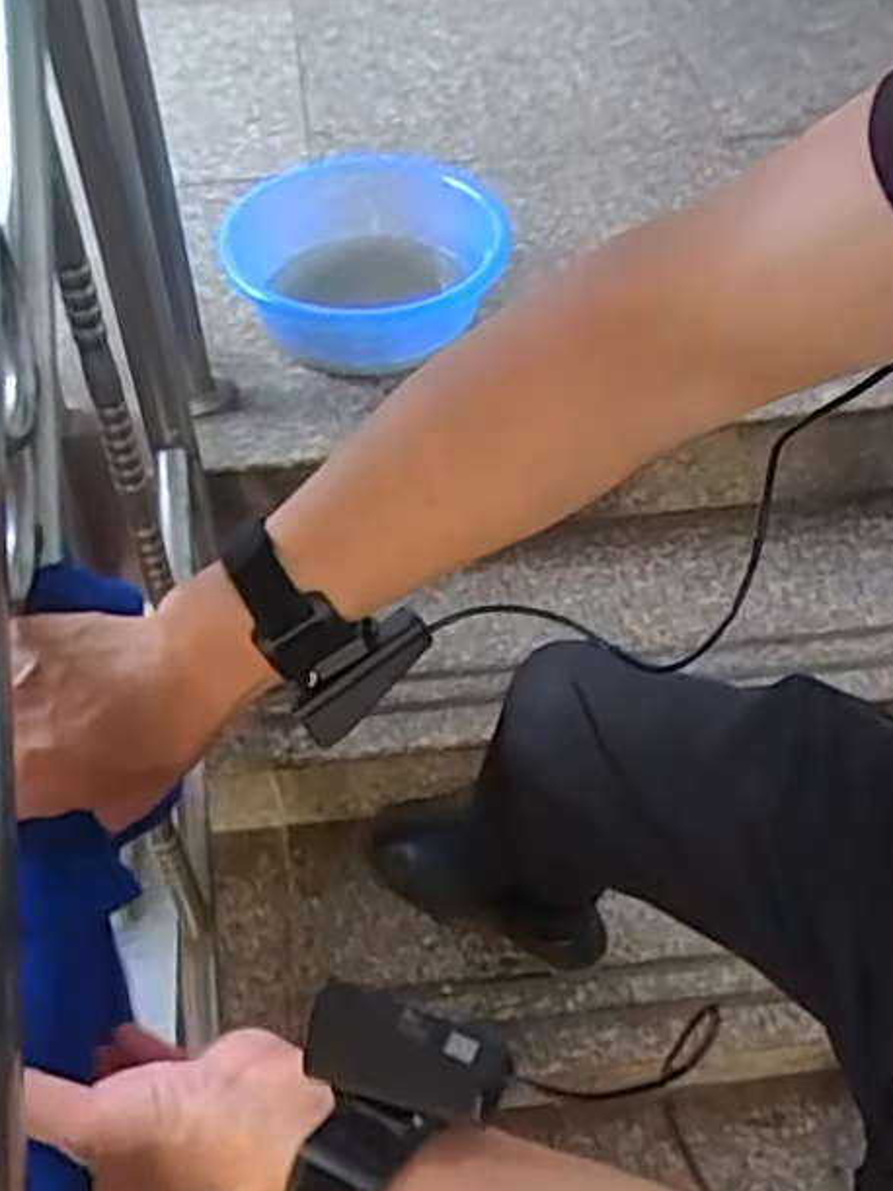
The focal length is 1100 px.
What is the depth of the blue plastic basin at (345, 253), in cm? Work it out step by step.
Edge pixels: (217, 254), (512, 254)
Actual size ≈ 33.8 cm
Size in the image = 512 - 217 = 295 px
Depth = focal length · actual size / size in the image = 1100 · 33.8 / 295 = 126.0 cm
